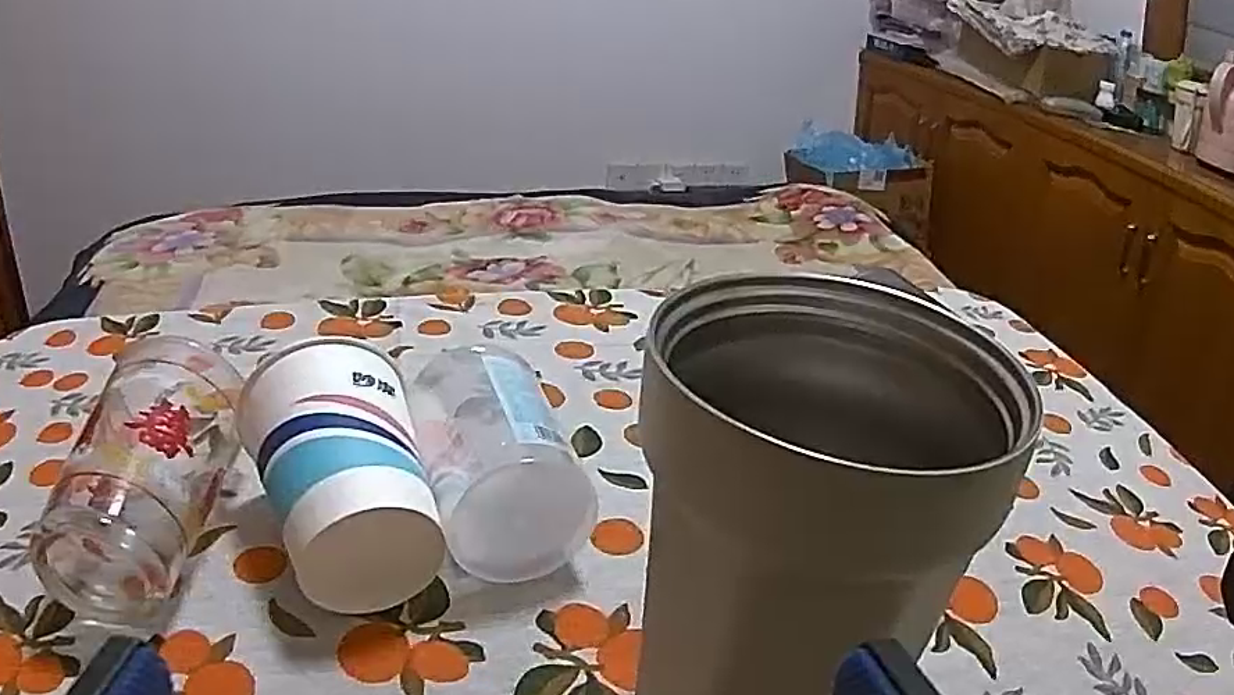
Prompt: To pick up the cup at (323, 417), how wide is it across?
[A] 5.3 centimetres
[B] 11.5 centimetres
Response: A

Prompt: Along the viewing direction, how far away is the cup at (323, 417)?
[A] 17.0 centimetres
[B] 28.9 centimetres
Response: B

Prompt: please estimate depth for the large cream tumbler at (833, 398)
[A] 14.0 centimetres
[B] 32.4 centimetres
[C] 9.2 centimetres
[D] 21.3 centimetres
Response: D

